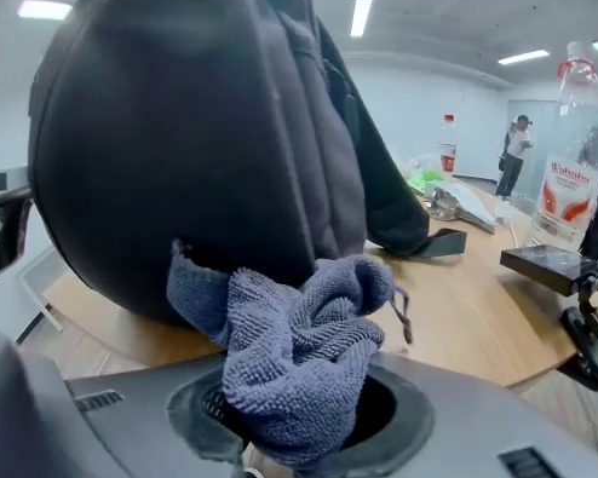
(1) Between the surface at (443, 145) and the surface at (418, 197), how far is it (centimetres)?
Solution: Roughly 30.7 centimetres in a straight line.
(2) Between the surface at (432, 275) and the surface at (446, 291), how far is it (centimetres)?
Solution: Roughly 2.6 centimetres in a straight line.
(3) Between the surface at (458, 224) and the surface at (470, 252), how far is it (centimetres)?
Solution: Roughly 9.4 centimetres in a straight line.
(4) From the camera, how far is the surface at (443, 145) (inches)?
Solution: It's about 19.3 inches away.
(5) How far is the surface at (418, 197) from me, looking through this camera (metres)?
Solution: I'd estimate 0.397 metres.
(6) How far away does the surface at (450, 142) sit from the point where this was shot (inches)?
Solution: It's about 19.0 inches away.
